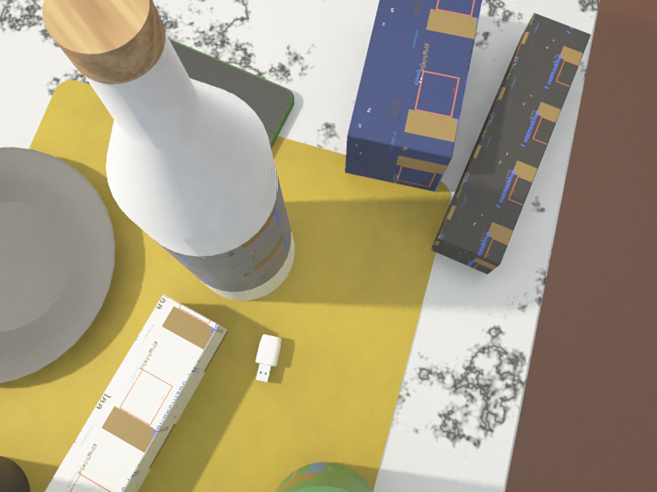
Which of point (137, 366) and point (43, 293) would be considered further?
point (43, 293)

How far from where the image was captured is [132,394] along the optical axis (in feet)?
1.315

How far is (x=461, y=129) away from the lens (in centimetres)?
48.9

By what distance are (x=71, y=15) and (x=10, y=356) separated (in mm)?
335

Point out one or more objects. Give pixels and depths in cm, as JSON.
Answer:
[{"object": "plug", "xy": [267, 356], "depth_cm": 43.3}, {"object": "bottle", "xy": [180, 149], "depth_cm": 23.4}]

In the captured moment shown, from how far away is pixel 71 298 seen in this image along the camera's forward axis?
448 millimetres

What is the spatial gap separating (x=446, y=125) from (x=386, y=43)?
72mm

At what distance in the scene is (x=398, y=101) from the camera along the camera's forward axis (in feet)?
1.364

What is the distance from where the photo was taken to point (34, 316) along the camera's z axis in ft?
1.476

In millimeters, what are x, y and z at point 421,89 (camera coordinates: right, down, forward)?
(63, -106, 418)

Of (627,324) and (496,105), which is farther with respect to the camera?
(627,324)

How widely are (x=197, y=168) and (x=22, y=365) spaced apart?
27.0 cm

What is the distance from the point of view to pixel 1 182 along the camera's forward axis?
1.535 ft

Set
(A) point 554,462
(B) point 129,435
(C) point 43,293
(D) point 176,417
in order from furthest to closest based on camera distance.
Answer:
1. (A) point 554,462
2. (C) point 43,293
3. (D) point 176,417
4. (B) point 129,435

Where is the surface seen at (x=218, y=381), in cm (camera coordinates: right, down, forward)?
(-7.9, 9.8, 44.2)

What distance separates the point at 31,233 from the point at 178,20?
0.210m

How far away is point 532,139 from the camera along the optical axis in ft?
1.462

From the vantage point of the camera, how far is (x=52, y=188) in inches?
18.31
